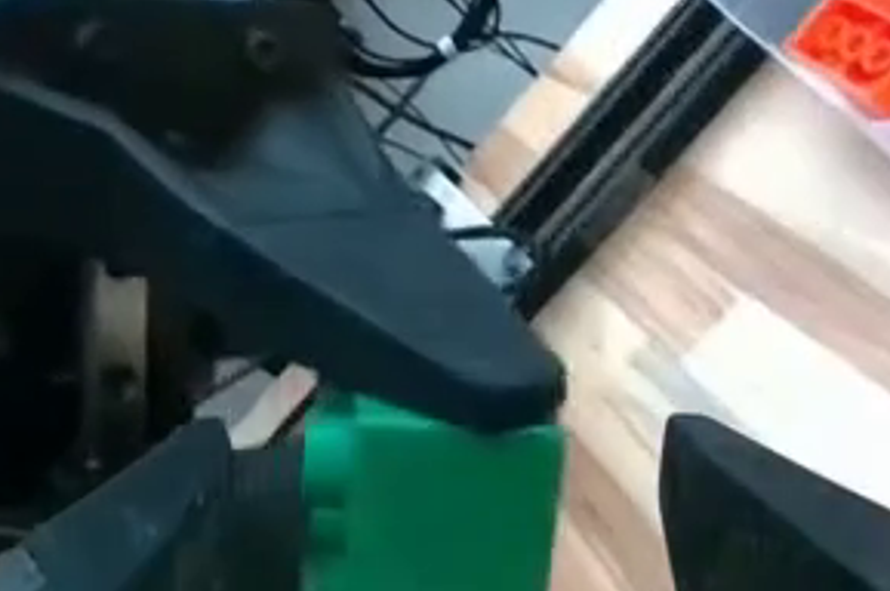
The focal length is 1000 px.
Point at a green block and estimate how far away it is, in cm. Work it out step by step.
Location: (435, 494)
Opposite edges: (308, 551), (546, 579)
Span in pixels = √((546 − 308)² + (579 − 551)²) = 240 px
True span ≈ 2.3 cm
Distance from the camera = focal length × true span ÷ span in pixels = 1000 × 2.3 ÷ 240 = 9.6 cm
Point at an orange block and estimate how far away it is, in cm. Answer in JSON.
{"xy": [879, 56], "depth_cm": 41.1}
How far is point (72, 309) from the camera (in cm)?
15.3
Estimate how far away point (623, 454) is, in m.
0.464
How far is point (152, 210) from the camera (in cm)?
11.5
